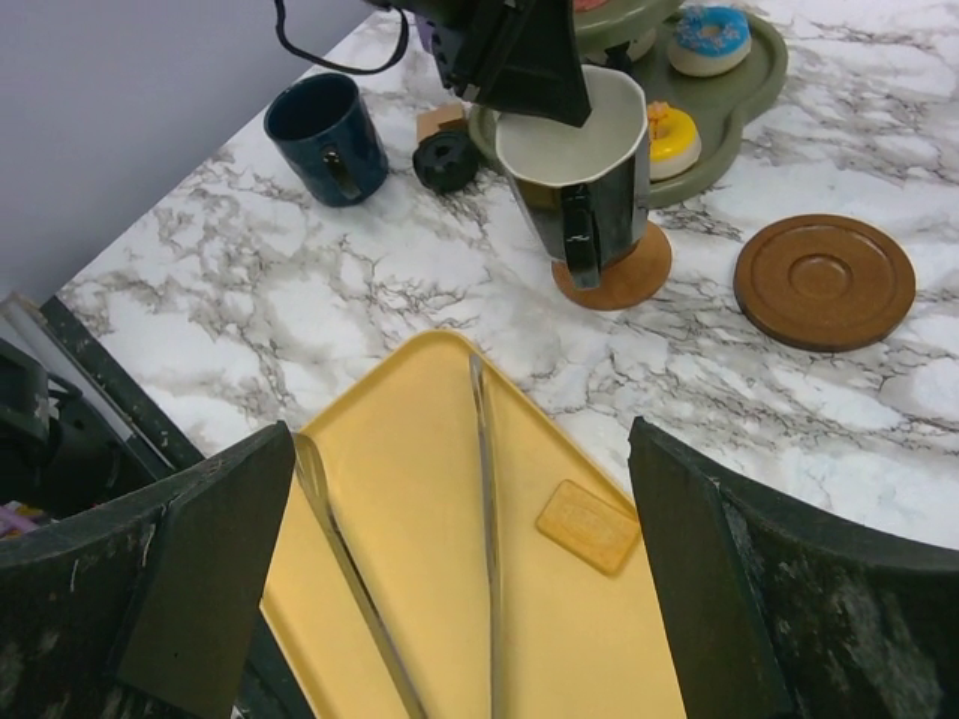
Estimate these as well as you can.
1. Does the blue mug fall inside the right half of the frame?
no
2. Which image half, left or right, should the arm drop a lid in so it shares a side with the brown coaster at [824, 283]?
right
